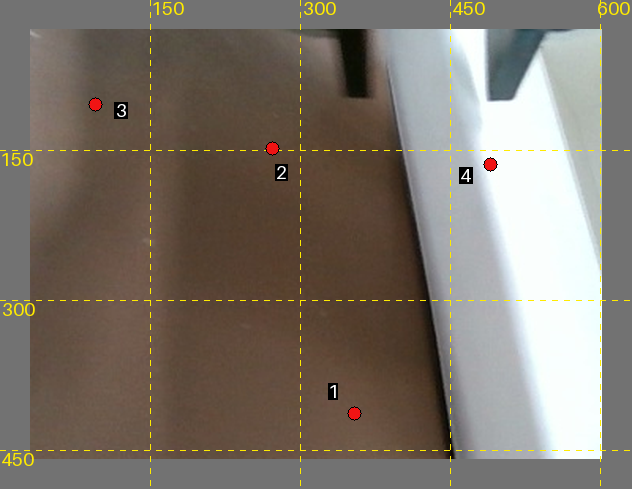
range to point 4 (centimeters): 21
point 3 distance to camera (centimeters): 17
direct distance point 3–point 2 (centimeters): 8
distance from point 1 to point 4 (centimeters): 10
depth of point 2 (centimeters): 23
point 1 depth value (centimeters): 22
